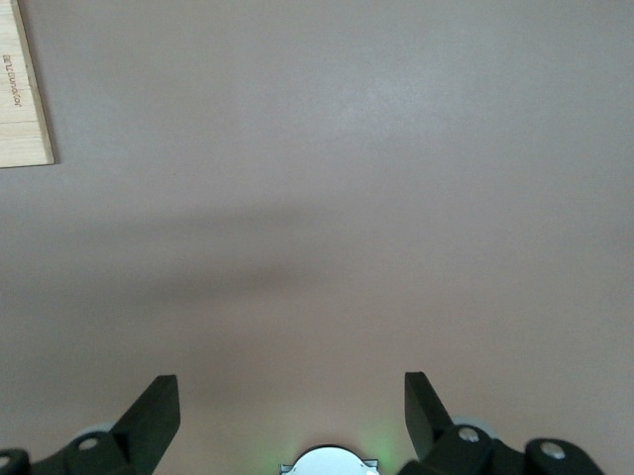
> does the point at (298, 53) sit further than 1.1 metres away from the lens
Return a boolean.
false
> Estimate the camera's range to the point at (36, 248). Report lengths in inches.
24.5 inches from the camera.
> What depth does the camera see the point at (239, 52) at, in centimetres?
55.3 centimetres, roughly.
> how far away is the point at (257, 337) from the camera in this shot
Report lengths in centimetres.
The camera is 65.7 centimetres from the point at (257, 337).
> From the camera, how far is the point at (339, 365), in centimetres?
Close to 66.7 centimetres.
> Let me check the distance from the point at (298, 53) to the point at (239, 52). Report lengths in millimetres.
Around 86 millimetres.
